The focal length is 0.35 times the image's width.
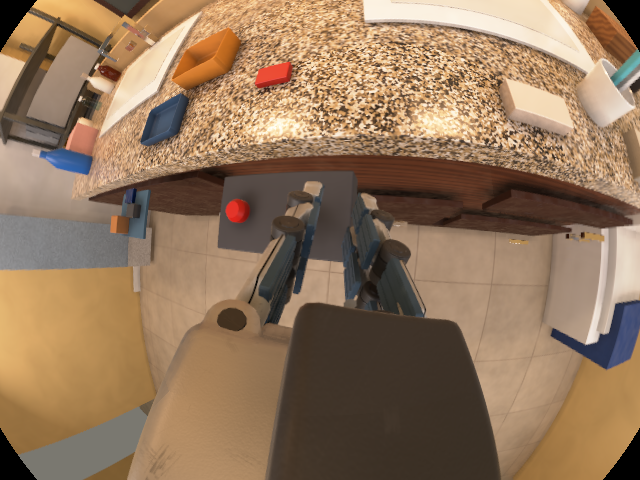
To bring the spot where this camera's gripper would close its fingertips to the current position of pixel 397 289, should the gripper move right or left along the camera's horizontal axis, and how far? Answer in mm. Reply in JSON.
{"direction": "right", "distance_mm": 21}

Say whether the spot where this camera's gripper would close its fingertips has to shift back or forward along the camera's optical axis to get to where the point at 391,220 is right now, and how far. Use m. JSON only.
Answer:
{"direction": "back", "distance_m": 0.025}

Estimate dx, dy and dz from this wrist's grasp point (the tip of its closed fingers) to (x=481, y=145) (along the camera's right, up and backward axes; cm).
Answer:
(18.1, 10.4, -4.9)

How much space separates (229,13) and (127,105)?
434 mm

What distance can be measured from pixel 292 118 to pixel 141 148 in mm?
415

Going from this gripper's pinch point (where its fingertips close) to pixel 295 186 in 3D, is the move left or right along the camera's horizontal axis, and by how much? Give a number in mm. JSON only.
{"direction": "left", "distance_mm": 34}

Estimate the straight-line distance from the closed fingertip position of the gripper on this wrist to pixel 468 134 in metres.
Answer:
0.208

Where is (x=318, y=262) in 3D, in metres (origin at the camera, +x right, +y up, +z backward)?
(-0.008, -0.122, -1.207)

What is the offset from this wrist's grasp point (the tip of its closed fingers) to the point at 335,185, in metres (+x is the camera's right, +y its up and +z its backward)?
(0.006, 0.047, -0.064)

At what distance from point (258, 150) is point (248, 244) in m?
0.151

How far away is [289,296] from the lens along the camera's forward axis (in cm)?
11.8

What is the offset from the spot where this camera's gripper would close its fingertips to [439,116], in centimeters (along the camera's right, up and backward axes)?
(13.3, 14.0, -6.1)

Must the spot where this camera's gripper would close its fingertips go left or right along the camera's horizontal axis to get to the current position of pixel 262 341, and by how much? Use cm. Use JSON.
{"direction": "left", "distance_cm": 2.2}

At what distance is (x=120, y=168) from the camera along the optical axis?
1.382 feet

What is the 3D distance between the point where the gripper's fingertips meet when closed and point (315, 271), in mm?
1076

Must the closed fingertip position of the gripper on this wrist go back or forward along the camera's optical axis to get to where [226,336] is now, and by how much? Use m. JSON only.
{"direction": "back", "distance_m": 0.104}

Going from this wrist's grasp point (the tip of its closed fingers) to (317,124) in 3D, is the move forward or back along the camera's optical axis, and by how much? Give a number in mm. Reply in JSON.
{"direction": "forward", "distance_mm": 105}

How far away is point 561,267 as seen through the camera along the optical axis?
0.697 m

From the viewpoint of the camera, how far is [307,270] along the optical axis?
1224 mm

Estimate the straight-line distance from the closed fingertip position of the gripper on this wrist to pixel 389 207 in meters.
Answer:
0.558
